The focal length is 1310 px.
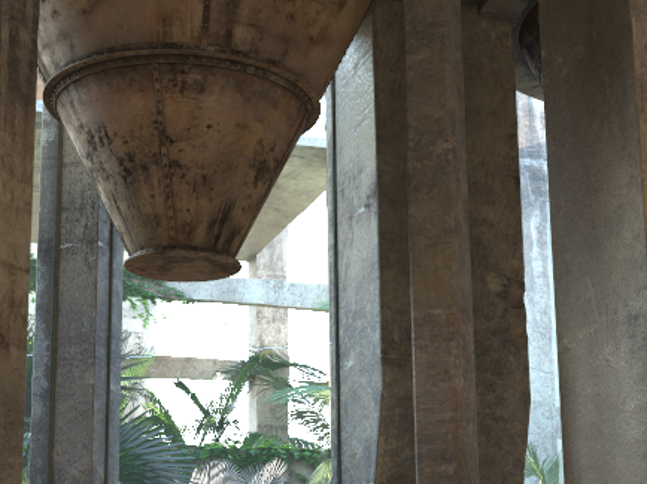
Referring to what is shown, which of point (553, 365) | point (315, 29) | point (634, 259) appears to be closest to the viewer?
point (634, 259)

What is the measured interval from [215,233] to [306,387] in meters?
36.9

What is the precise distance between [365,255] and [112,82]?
2.79m

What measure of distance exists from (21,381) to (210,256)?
213cm

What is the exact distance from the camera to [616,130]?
777cm

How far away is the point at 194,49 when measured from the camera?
9.00 m

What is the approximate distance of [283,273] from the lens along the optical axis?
180 feet

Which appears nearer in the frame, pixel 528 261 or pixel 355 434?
pixel 355 434

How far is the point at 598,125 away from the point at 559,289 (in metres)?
1.07

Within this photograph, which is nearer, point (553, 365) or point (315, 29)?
point (315, 29)

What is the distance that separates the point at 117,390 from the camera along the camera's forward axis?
3948cm

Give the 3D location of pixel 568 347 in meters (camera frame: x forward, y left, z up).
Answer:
(8.06, -1.53, -0.66)

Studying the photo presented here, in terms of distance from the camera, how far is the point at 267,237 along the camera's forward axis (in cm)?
5420

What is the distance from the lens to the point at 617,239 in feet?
25.1

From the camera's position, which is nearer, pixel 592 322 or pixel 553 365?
pixel 592 322

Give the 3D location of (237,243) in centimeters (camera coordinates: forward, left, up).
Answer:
(954, 60, -2)

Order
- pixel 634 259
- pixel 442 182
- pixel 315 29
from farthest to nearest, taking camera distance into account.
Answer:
pixel 315 29 → pixel 442 182 → pixel 634 259

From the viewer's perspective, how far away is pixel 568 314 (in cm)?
811

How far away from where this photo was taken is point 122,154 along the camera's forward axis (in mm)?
9257

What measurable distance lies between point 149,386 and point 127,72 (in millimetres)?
51860

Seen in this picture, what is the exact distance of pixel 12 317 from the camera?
7.54 meters

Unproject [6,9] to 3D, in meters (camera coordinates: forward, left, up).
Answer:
(7.93, 1.81, 1.33)

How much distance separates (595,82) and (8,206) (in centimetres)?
356
